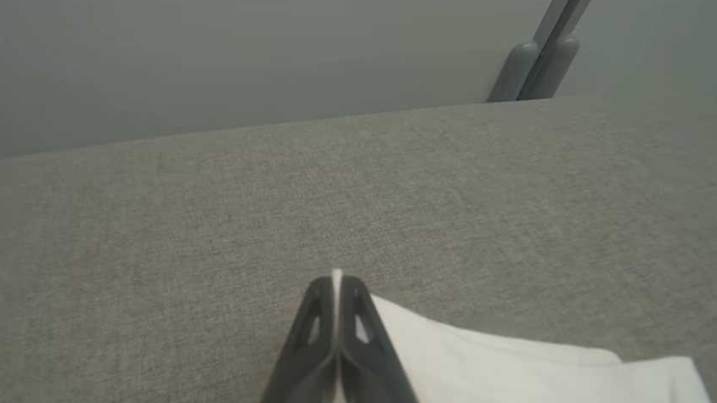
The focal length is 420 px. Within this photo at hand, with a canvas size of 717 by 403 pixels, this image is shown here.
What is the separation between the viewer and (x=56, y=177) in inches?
5.88

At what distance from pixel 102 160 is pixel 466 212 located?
0.144 meters

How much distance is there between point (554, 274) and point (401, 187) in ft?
0.221

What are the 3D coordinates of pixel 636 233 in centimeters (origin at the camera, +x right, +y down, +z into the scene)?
(11.8, 1.4, 17.7)

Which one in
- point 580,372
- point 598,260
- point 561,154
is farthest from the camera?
point 561,154

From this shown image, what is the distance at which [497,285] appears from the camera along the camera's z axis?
148 mm

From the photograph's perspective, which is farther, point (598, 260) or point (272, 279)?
point (598, 260)

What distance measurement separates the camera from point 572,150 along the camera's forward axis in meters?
0.212

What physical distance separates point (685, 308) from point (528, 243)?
0.211 feet

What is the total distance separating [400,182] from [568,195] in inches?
2.96

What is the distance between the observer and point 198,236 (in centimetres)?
14.2

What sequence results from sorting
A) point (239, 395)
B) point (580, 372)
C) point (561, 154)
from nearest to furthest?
1. point (239, 395)
2. point (580, 372)
3. point (561, 154)

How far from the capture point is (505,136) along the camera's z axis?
212 millimetres

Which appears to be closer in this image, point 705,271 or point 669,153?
point 705,271

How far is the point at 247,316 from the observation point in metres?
0.125

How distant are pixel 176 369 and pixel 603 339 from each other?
0.458 feet

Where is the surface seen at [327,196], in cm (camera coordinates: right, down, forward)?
(-1.2, -0.2, 16.4)

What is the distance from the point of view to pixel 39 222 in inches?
5.31

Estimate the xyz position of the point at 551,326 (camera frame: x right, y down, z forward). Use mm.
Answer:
(67, 43, 141)

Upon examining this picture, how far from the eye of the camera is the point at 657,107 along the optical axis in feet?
0.888

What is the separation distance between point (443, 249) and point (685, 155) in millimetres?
170

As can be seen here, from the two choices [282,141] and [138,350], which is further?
[282,141]

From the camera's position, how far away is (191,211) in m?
0.149
